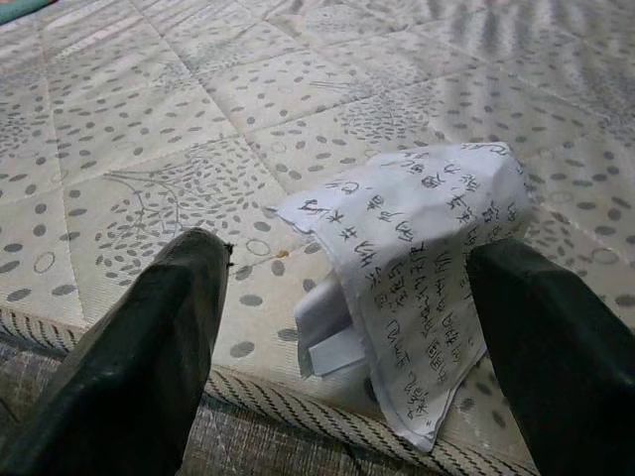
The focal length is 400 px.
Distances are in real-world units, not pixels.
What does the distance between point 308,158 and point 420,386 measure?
141mm

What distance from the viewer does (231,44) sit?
14.13 inches

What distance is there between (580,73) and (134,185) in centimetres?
31.2

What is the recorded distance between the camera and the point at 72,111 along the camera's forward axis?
0.279 m

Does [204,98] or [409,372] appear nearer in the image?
[409,372]

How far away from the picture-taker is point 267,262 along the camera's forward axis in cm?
17.1

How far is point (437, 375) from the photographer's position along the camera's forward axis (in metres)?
0.124

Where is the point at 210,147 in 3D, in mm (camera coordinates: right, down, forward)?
(-61, -52, 238)

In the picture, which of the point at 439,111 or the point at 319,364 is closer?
the point at 319,364

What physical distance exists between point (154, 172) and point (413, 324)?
0.170 m

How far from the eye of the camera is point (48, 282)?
16.9 cm

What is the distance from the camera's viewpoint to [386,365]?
0.366 ft

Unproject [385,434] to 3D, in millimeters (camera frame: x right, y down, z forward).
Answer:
(20, 58, 119)

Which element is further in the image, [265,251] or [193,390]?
[265,251]

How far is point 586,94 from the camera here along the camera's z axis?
0.269 m

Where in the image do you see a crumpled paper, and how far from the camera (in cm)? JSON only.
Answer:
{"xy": [418, 268], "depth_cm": 10.4}

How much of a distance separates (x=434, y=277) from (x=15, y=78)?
37.0 cm

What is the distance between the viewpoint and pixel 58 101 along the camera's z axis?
0.290m
